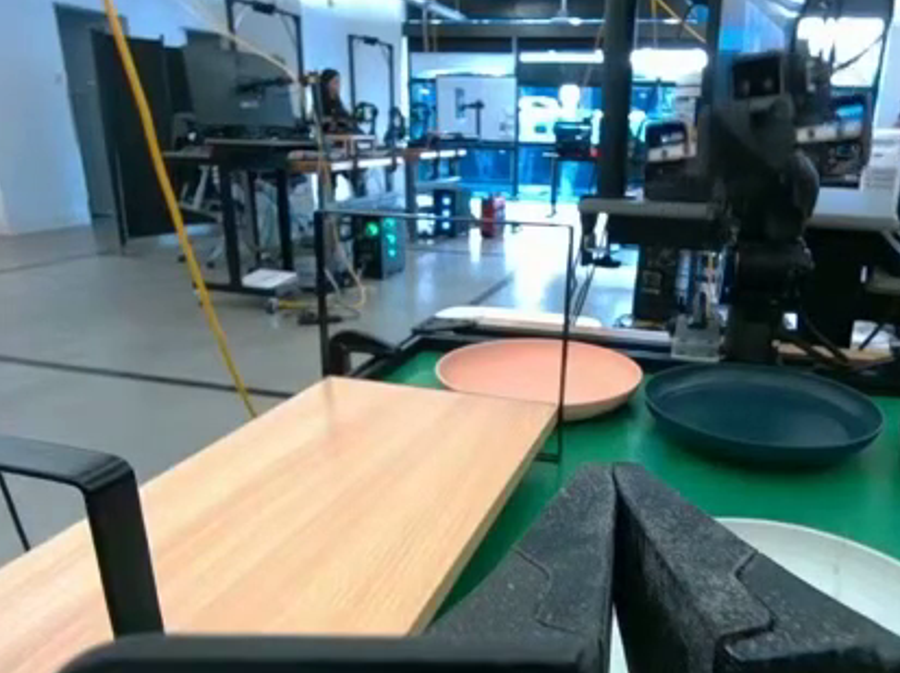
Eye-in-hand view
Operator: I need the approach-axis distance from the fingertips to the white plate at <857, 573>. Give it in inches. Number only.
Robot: 9.4
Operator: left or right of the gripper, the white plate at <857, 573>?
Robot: right
